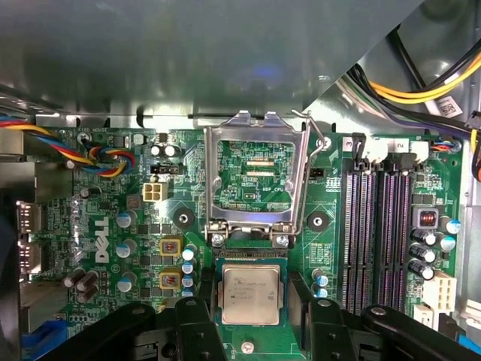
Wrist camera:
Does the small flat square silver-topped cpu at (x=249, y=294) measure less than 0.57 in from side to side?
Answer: No
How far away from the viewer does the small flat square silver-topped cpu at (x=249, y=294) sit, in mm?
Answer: Roughly 155 mm
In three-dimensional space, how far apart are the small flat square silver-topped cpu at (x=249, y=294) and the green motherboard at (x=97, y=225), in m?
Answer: Roughly 0.093 m
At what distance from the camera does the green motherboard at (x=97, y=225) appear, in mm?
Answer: Roughly 167 mm
